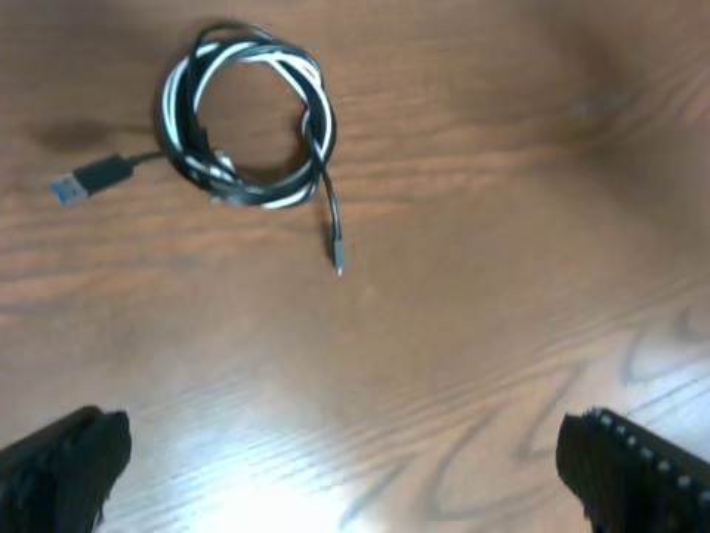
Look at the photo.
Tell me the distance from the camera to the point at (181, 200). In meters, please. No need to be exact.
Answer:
0.31
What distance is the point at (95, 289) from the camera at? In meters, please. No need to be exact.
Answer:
0.28
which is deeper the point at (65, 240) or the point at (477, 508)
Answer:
point at (477, 508)
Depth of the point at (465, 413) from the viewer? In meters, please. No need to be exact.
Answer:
0.38
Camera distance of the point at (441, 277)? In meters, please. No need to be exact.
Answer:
0.38
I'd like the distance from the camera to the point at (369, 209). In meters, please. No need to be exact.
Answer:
0.36
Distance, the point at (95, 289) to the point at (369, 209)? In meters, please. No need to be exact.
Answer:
0.19
